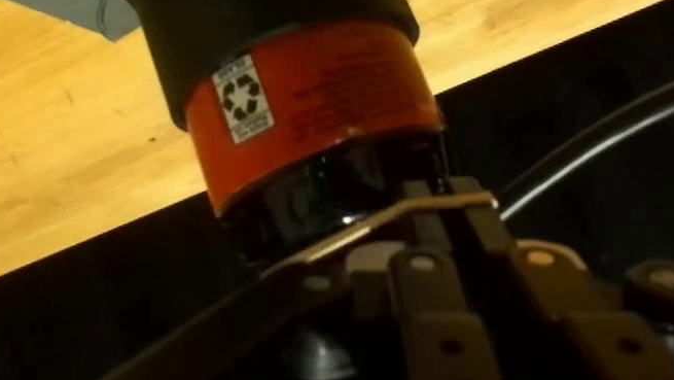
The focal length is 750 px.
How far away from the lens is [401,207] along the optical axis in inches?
6.05

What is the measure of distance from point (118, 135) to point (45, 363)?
516mm

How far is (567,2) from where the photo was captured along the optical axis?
19.04 inches

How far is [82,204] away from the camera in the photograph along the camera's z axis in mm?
521

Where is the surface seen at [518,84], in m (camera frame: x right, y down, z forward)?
(0.191, -0.112, 0.799)

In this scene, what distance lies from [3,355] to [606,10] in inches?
28.17

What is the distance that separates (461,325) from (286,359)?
2.6cm

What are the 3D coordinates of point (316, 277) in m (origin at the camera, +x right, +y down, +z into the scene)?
(-0.003, 0.014, 0.122)

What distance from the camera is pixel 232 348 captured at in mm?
104

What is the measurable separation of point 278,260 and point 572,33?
429 mm

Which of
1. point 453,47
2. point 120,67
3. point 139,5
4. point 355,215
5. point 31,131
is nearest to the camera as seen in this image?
point 355,215

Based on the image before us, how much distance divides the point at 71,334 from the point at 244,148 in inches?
28.38

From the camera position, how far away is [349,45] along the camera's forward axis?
0.200 meters

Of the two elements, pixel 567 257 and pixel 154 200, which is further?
pixel 154 200

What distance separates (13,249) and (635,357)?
553mm

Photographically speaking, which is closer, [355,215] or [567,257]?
[567,257]

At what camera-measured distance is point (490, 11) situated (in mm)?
448

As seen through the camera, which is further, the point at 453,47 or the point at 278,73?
the point at 453,47

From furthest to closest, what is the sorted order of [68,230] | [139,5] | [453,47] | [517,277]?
[68,230] → [453,47] → [139,5] → [517,277]

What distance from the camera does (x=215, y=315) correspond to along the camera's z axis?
113 mm

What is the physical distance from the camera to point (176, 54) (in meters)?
0.209

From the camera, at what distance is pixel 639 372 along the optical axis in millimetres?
96

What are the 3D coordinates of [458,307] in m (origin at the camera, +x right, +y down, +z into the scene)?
(0.018, 0.017, 0.115)
